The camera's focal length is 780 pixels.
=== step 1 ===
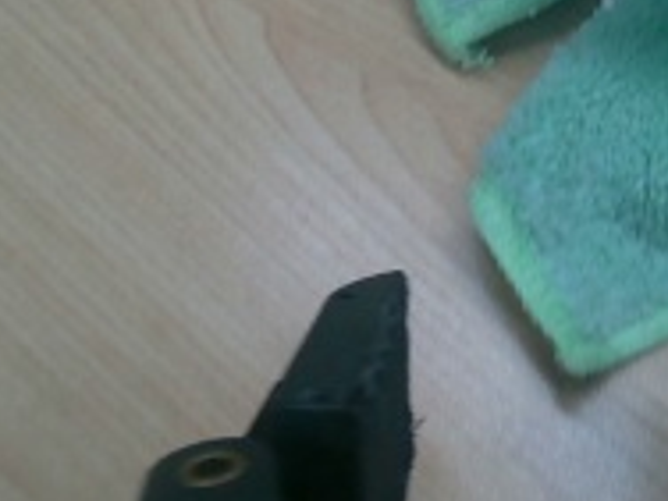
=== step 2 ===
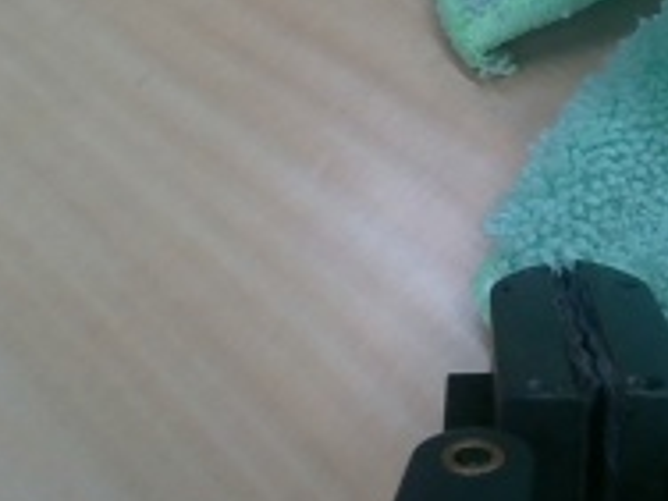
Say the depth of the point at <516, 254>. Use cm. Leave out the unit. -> 9.8
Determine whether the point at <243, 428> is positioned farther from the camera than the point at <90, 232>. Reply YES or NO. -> NO.
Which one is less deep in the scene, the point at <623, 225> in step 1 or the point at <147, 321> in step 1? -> point at <623, 225> in step 1
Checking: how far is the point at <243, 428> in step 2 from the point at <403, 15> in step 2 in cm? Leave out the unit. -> 8.3
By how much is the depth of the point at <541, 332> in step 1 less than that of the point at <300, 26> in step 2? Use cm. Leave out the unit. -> 2.2
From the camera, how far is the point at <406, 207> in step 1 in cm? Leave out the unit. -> 15.3
